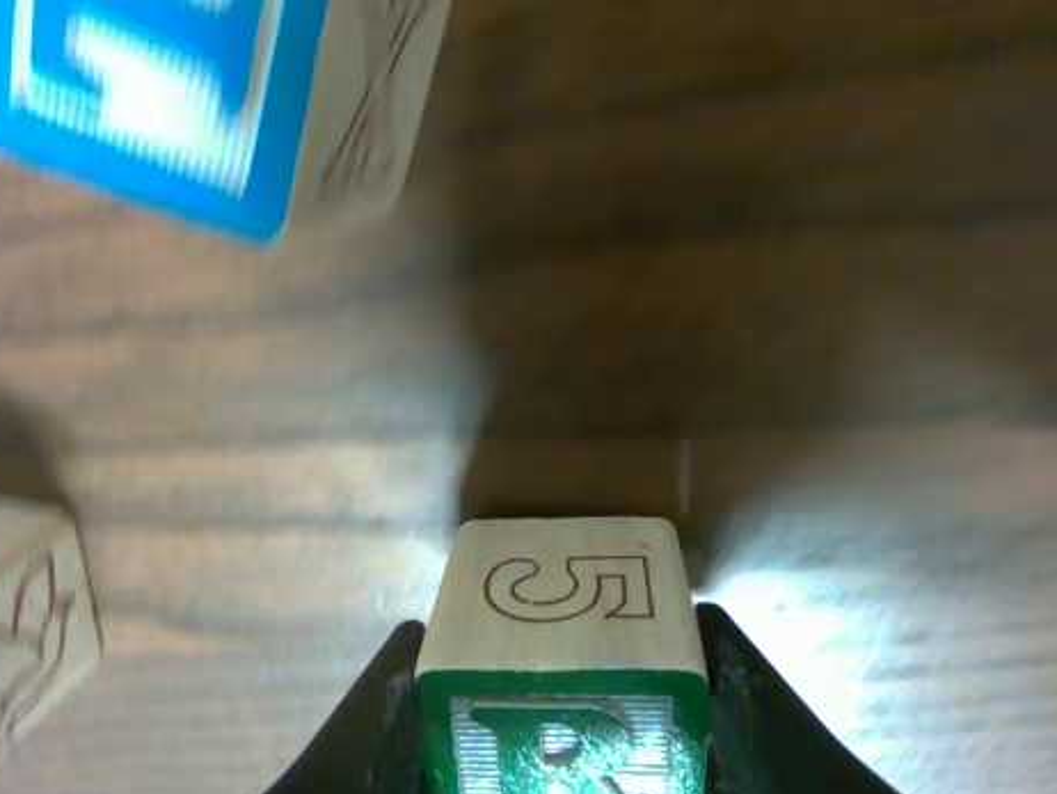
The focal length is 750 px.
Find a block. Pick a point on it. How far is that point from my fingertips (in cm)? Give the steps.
Where the fingertips would meet: at (542, 681), depth ~ 9.5 cm
Block: at (559, 671), depth ~ 7.9 cm
Ahead = object depth - fingertip depth = 7.9 - 9.5 = -1.6 cm
Right of the fingertips ~ 0.2 cm
Down from the fingertips ~ -0.7 cm
Total distance = sqrt(ahead**2 + right**2 + down**2) = sqrt((-1.6)**2 + 0.2**2 + (-0.7)**2) = 1.8 cm
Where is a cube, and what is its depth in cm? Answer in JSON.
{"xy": [227, 110], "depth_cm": 6.1}
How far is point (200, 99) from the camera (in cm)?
6.1
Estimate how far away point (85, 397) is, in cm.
11.1
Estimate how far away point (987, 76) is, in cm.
7.8
